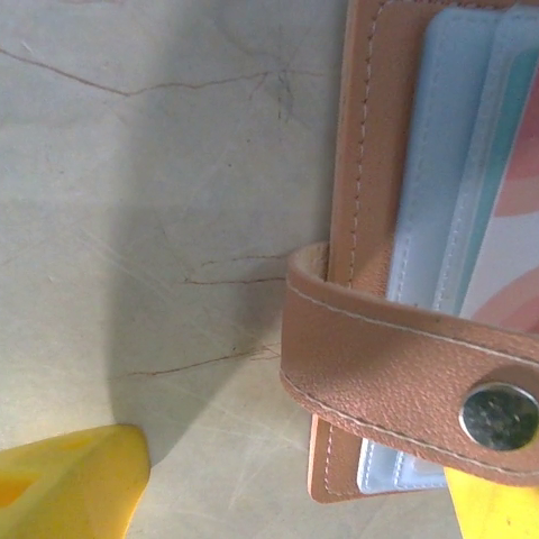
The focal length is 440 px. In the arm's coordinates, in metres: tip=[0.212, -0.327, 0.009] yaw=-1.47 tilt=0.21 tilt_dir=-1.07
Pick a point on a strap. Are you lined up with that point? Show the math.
Strap: at (426, 381)
Spot straight below the gripper: (287, 434)
Error right in the picture ≈ 0.011 m
Error up in the picture ≈ 0.035 m
Picture right, in the arm's axes = (cos(yaw), sin(yaw)) = (cos(-1.47), sin(-1.47)) = (0.101, -0.995)
Picture up, in the arm's axes = (-sin(yaw), cos(yaw)) = (0.995, 0.101)
Move = error right · picture right + error up · picture up = 0.011 · (0.101, -0.995) + 0.035 · (0.995, 0.101) = (0.036, -0.007) m
Goal = tip + move = (0.212, -0.327) + (0.036, -0.007) = (0.248, -0.334) m
Length of the move = √(0.036² + (-0.007)²) = 0.037 m
Lined up (within 0.02 m)? 0.037 ≥ 0.02, so no
